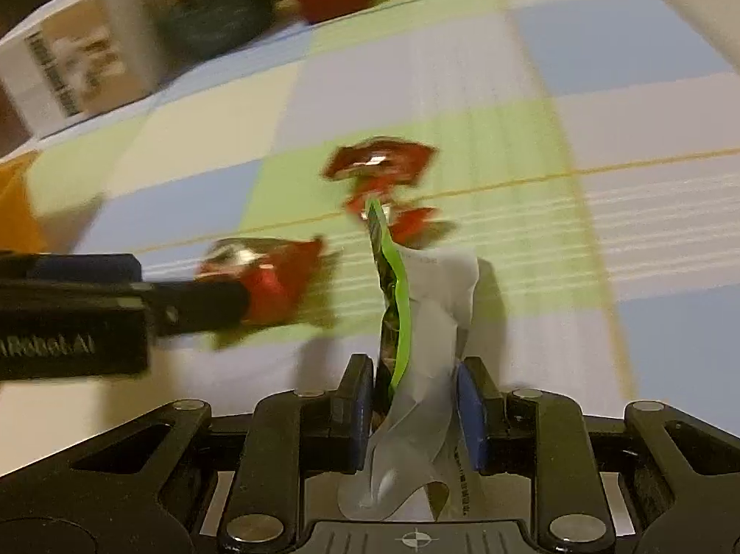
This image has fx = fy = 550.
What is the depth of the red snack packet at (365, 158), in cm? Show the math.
Actual size ≈ 5.1 cm
Edge pixels: (331, 156), (428, 163)
Size in the image = √((428 − 331)² + (163 − 156)²) = 97 px
Distance = focal length × actual size / size in the image = 550 × 5.1 / 97 = 28.9 cm
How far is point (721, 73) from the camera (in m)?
0.27
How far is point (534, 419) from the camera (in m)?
0.09
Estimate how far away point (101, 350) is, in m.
0.12
